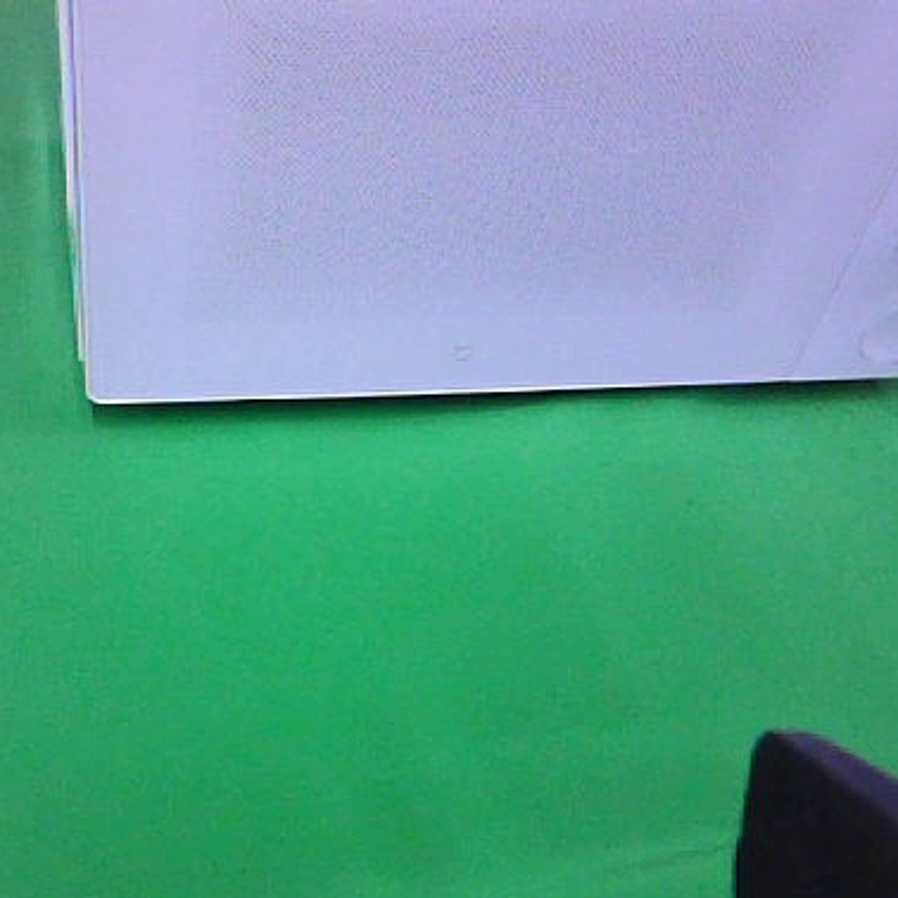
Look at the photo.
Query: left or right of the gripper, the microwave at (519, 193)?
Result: Right.
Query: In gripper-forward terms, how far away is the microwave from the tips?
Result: Approx. 39.7cm.
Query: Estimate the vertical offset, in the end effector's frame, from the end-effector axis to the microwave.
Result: 2.6cm up.
